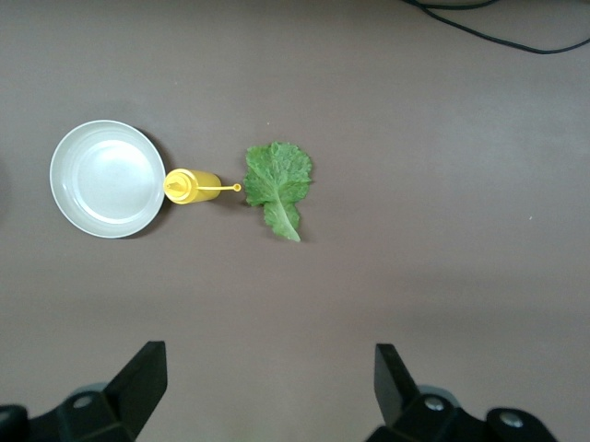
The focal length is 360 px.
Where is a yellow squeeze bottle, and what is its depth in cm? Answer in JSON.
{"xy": [187, 186], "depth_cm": 46.9}
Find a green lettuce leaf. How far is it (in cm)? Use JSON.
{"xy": [277, 180], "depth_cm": 59.8}
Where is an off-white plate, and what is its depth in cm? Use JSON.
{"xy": [107, 174], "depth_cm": 61.5}
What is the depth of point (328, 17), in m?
0.585
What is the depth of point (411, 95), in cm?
59.6
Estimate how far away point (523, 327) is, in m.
0.636
